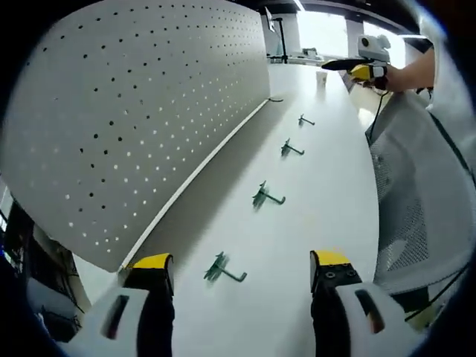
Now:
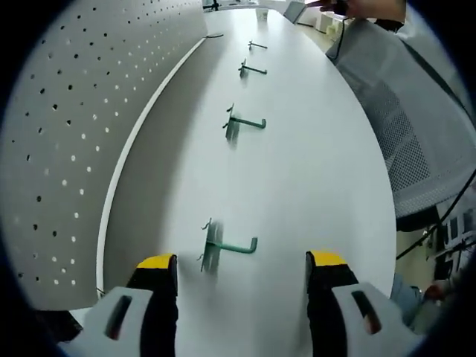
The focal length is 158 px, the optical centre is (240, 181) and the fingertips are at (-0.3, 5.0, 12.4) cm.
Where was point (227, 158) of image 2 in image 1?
[248, 219]
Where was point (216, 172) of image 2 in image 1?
[238, 226]
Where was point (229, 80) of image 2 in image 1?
[271, 156]
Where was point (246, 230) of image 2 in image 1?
[243, 267]
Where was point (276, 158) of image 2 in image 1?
[282, 228]
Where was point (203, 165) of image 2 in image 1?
[231, 218]
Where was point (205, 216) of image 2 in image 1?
[221, 249]
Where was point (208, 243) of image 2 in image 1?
[215, 265]
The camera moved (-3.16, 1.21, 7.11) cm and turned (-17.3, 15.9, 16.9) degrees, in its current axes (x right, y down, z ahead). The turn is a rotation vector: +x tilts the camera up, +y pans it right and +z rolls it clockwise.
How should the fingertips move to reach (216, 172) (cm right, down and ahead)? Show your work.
Same point in image 1: (238, 226)
Lens distortion: too large to triangulate
Depth ~ 15.3 cm
Right of the camera = (x - centre x) * depth / focal length = (216 - 240) * 15.3 / 158 = -2.3 cm
Down from the camera = (y - centre y) * depth / focal length = (172 - 181) * 15.3 / 158 = -0.9 cm
From the fingertips = (right, down, depth) - fingertips = (-2.3, -0.9, 15.3) - (-0.3, 5.0, 12.4) = (-2.0, -5.9, 2.9) cm
Would the fingertips close on that exact spot? no
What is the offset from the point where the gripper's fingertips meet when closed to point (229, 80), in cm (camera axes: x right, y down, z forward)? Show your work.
Same point in image 1: (271, 156)
Lens distortion: too large to triangulate
Depth ~ 21.4 cm
Right of the camera ~ -1.7 cm
Down from the camera ~ -16.1 cm
From the fingertips = (right, down, depth) - fingertips = (-1.7, -16.1, 21.4) - (-0.3, 5.0, 12.4) = (-1.4, -21.1, 9.0) cm
Would the fingertips close on that exact spot? no
